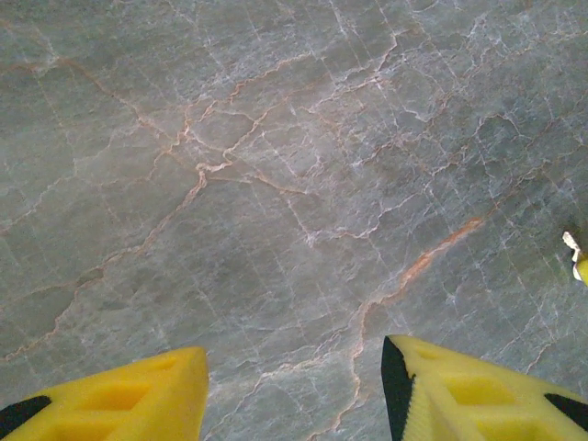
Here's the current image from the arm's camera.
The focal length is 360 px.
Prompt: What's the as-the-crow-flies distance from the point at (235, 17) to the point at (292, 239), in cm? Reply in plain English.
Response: It comes to 9.4cm.

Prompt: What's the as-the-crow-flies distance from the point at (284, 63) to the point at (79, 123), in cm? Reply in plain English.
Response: It comes to 8.4cm.

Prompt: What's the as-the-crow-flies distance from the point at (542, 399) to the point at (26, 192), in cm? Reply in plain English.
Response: It comes to 16.1cm.

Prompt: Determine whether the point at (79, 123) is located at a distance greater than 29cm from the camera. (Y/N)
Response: N

